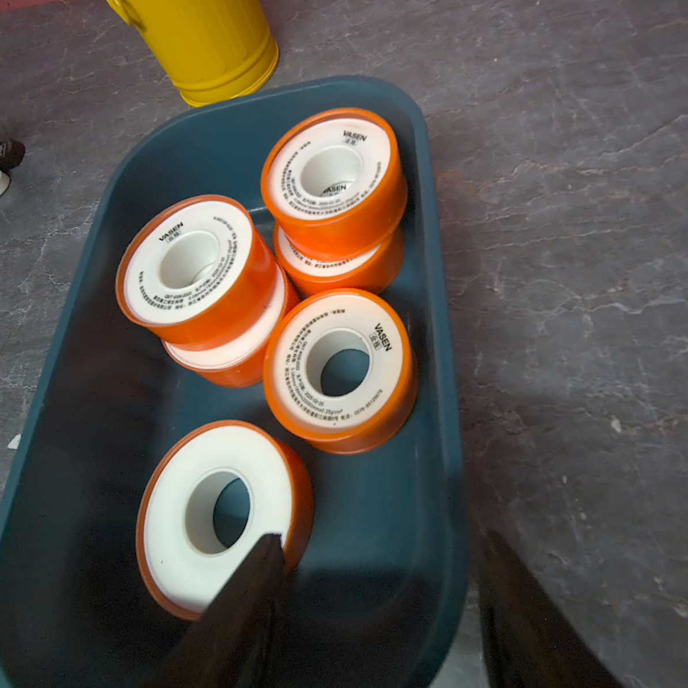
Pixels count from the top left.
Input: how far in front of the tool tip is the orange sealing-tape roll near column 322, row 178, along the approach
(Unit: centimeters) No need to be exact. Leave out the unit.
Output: 15
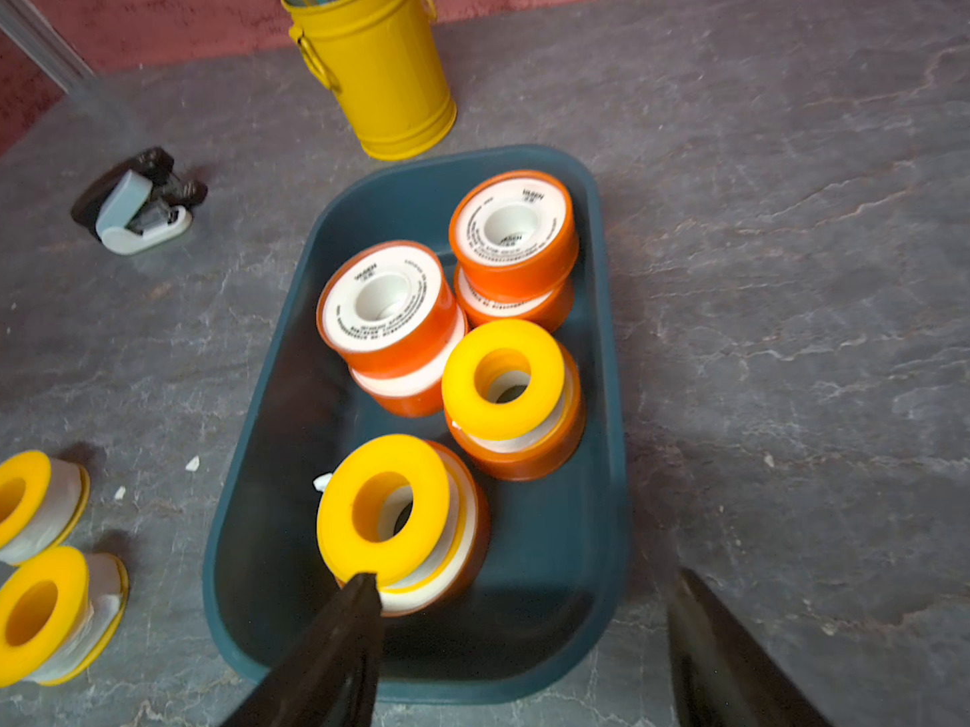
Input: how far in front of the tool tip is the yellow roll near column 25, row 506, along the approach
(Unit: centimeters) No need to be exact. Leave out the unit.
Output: 13
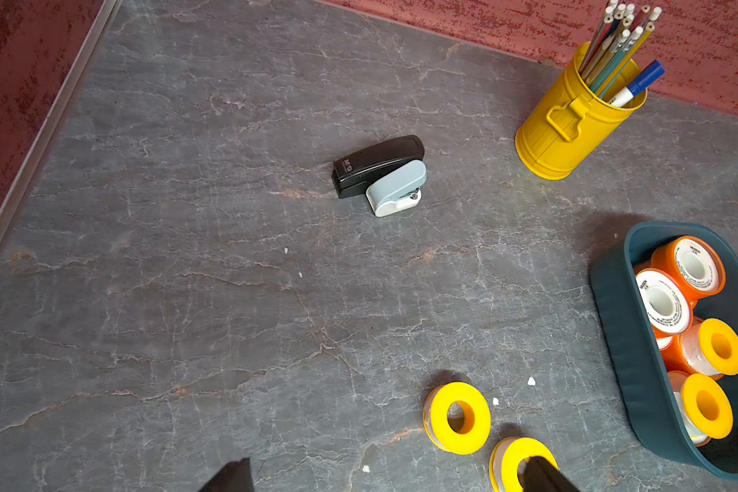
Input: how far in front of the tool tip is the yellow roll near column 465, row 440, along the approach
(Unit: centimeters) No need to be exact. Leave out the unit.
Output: 14
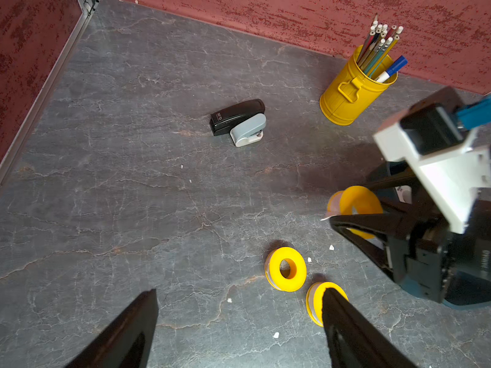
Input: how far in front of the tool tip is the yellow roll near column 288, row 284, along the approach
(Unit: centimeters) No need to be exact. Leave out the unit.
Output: 14
